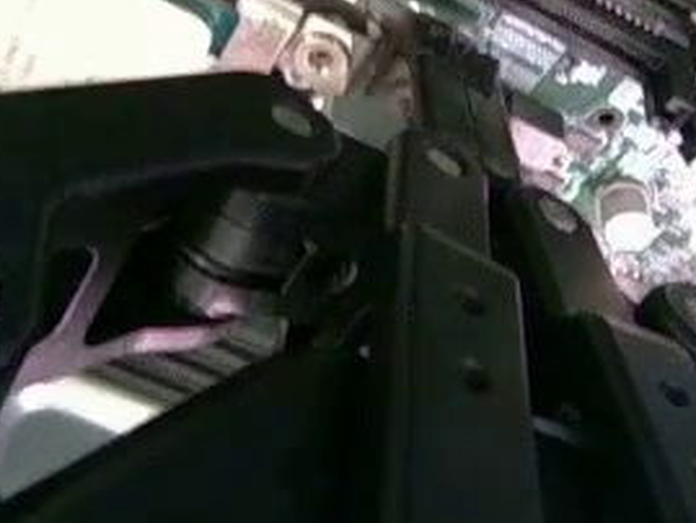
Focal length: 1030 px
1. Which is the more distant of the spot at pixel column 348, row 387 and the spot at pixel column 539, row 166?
the spot at pixel column 539, row 166
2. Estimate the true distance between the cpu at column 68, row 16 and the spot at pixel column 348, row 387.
86 mm
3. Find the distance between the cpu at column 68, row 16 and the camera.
148 mm
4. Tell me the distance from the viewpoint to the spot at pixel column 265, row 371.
86 mm
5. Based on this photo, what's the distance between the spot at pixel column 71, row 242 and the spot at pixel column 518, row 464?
44 mm
